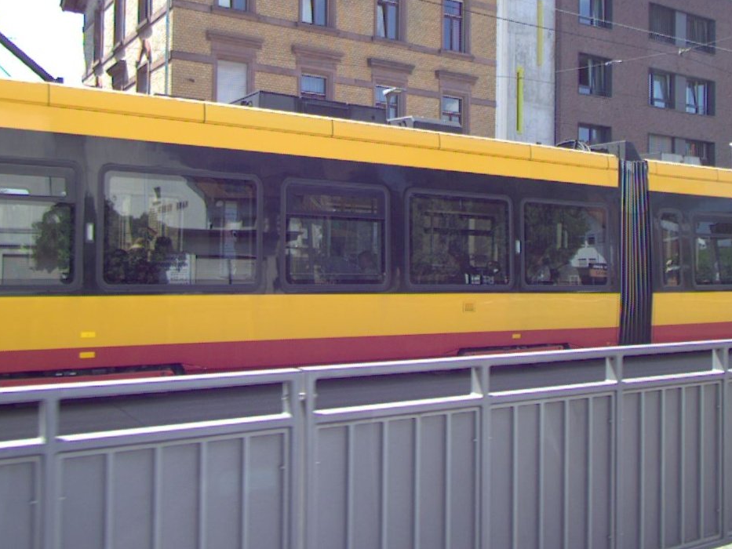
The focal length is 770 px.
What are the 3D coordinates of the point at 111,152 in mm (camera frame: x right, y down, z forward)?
(-2677, -1229, 7984)

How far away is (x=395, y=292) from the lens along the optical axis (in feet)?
32.8

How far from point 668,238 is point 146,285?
9.06 m

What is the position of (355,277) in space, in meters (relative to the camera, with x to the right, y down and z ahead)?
(-0.15, 0.03, 9.56)

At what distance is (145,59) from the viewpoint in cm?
2502

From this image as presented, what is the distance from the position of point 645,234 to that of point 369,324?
5486mm

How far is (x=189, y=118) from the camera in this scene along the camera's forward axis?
846cm

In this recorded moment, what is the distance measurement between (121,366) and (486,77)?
24930 mm

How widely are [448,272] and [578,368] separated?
2.33 metres

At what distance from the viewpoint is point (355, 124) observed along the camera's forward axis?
9669mm

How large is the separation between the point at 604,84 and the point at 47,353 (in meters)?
30.9

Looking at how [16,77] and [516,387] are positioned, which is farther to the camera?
[516,387]

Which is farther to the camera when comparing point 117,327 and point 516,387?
point 516,387

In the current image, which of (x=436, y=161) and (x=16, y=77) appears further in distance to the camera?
(x=436, y=161)

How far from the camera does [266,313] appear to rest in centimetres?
900

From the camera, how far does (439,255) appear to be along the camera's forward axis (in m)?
11.2

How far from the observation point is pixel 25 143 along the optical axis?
24.8 feet

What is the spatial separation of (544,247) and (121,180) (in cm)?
625

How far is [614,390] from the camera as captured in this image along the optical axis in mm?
9376

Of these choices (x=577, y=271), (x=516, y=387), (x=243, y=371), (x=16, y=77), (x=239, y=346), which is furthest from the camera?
(x=577, y=271)

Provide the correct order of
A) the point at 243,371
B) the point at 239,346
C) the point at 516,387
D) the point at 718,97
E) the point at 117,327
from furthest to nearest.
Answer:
the point at 718,97 → the point at 243,371 → the point at 516,387 → the point at 239,346 → the point at 117,327

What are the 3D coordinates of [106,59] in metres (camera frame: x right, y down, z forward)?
(-10.09, -8.01, 29.29)

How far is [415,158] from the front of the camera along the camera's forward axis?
10.2 meters
